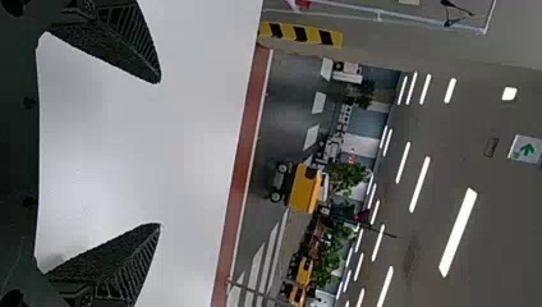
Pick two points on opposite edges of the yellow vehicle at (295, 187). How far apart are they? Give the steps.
Physical size ≈ 72.1 cm
Edges: (291, 207), (302, 164)
Size in the image = √((302 - 291)² + (207 - 164)²) = 44 px
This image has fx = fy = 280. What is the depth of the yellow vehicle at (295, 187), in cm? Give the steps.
Distance = focal length · physical size / size in the image = 280 · 72.1 / 44 = 458.8 cm
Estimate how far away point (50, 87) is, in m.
0.208
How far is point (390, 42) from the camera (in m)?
1.829
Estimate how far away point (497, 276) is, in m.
2.689
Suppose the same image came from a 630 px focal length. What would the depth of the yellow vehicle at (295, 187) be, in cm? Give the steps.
Distance = focal length · physical size / size in the image = 630 · 72.1 / 44 = 1032.3 cm
